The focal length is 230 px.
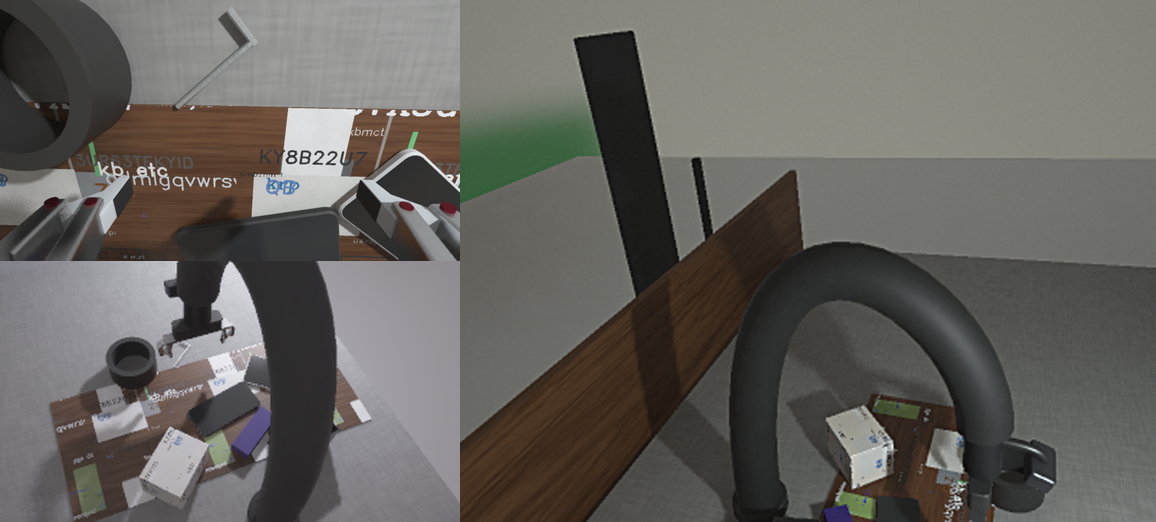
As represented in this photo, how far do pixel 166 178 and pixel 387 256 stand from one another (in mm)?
215

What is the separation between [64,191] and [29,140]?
0.072m

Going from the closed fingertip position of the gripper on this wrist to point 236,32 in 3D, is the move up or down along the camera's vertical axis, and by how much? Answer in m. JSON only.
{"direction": "up", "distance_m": 0.089}

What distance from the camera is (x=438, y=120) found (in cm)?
16.4

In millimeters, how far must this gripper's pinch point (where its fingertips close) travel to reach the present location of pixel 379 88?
123

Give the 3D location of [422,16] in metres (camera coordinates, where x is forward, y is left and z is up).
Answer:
(0.142, -0.118, 0.070)

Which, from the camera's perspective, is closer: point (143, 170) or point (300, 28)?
point (300, 28)

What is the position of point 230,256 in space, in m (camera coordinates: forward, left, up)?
(0.209, 0.000, -0.113)

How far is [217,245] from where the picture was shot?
0.205m

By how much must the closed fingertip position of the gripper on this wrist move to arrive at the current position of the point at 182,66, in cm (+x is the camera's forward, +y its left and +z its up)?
(5.0, 3.9, 6.9)

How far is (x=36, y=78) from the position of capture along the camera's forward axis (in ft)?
0.537

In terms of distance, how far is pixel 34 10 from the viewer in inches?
3.97

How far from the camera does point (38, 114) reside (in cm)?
16.9

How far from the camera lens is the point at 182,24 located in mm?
148

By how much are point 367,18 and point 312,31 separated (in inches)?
1.32

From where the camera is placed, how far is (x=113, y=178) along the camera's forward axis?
0.191 m

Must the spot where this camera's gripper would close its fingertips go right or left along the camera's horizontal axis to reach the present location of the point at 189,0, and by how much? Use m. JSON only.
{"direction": "left", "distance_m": 0.031}

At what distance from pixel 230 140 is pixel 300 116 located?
54mm

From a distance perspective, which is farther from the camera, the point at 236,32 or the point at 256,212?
the point at 256,212

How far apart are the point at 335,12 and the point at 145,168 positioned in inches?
6.86

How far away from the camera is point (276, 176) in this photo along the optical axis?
0.186 metres

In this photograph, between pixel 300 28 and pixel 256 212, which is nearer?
pixel 300 28

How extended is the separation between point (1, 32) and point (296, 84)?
0.636 feet

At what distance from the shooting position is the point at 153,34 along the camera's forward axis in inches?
5.93

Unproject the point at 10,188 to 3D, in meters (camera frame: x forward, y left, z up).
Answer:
(0.197, 0.187, -0.049)
